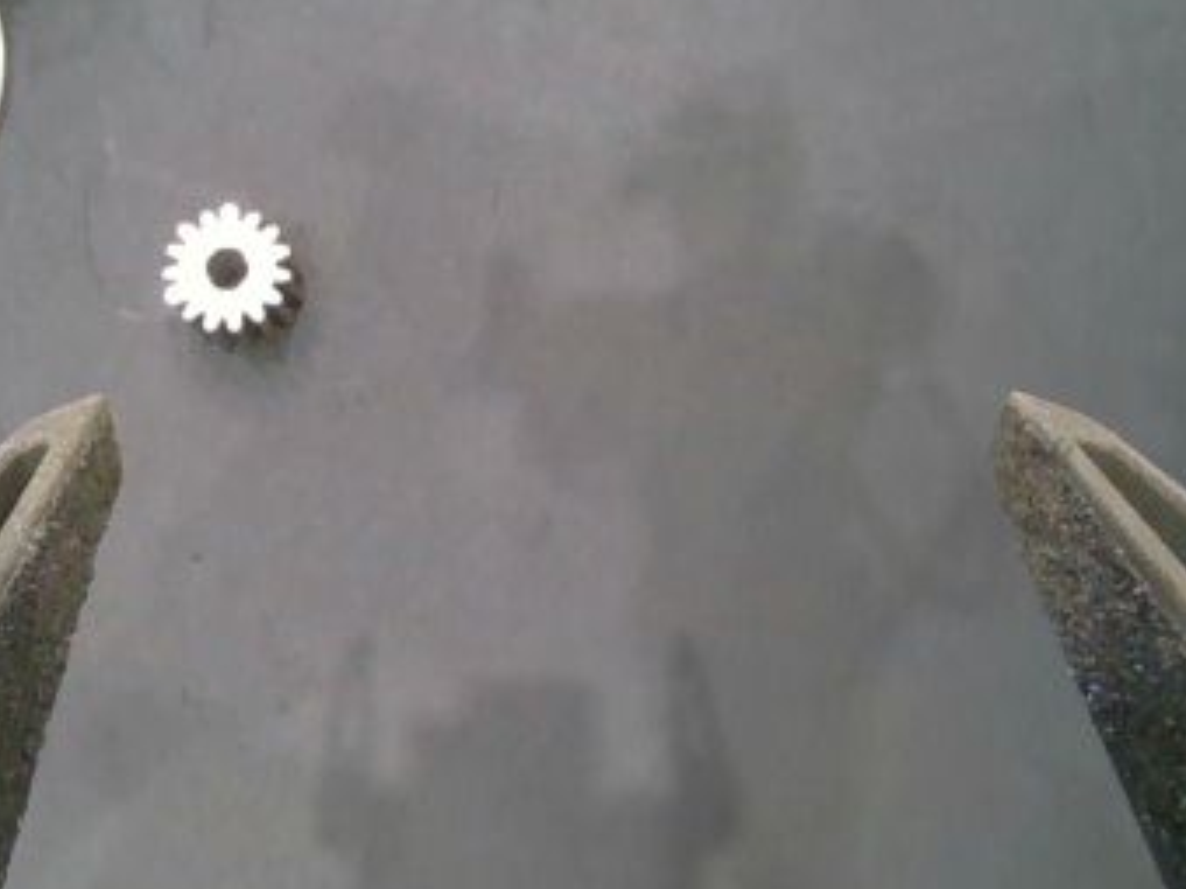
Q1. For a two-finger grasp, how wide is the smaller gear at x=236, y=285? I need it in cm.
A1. 4.2

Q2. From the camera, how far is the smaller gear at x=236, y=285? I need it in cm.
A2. 38.5

